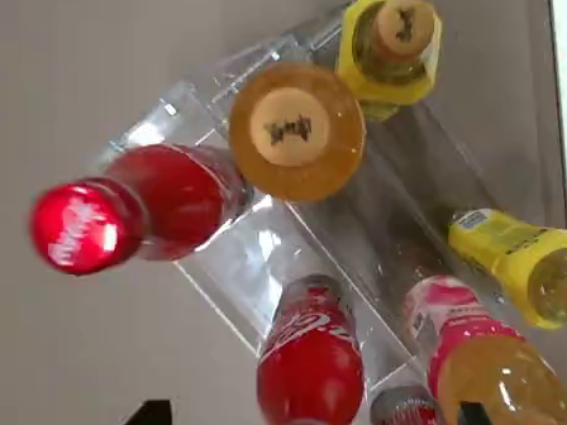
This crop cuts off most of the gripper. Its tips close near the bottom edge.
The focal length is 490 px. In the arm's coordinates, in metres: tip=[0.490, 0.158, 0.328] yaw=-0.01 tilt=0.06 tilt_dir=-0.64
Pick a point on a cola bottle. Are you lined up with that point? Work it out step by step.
Cola bottle: pixel (309, 369)
Where the gripper would land: (321, 332)
Gap right in the picture ≈ -0.005 m
Gap up in the picture ≈ -0.008 m
Picture right, in the arm's axes = (cos(yaw), sin(yaw)) = (cos(-0.01), sin(-0.01)) = (1.000, -0.010)
Picture up, in the arm's axes = (-sin(yaw), cos(yaw)) = (0.010, 1.000)
Move = gap right × picture right + gap up × picture up = -0.005 × (1.000, -0.010) + (-0.008) × (0.010, 1.000) = (-0.005, -0.008) m
Target = tip + move = (0.490, 0.158) + (-0.005, -0.008) = (0.485, 0.150) m
Length of the move = √((-0.005)² + (-0.008)²) = 0.009 m
Lined up (within 0.02 m)? 0.009 < 0.02, so yes
